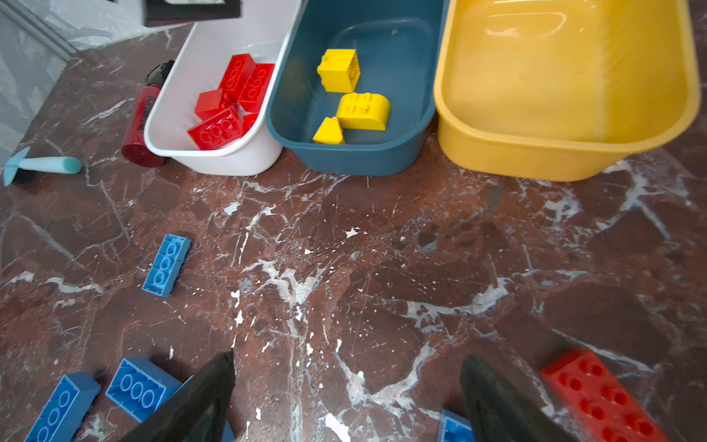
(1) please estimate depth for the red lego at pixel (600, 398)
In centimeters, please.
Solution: ~15.7cm
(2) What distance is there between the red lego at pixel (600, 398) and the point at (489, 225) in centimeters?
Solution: ~12.6cm
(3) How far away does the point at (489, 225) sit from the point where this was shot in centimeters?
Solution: ~22.6cm
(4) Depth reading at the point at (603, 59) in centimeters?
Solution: ~24.4cm
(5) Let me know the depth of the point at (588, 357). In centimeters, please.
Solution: ~16.6cm
